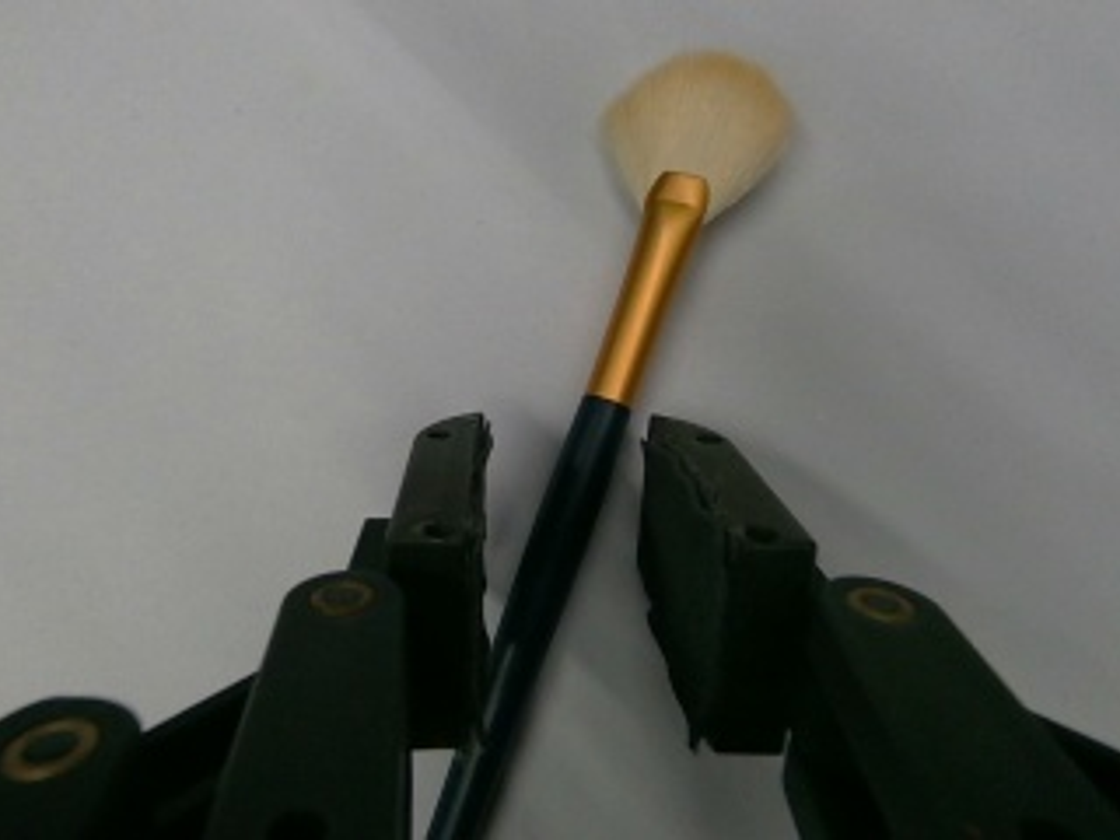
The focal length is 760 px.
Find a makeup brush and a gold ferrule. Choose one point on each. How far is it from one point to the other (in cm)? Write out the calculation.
Makeup brush: at (698, 120), depth: about 11.2 cm
Gold ferrule: at (677, 194), depth: about 11.0 cm
Gap in the image plane: about 1.2 cm
Depth gap = 11.2 - 11.0 = 0.2 cm
Straight-line distance = sqrt(gap in the image plane^2 + depth gap^2) = sqrt(1.2^2 + 0.2^2) = 1.2 cm
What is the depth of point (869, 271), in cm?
11.0
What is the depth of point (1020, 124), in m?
0.11
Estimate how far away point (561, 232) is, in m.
0.12
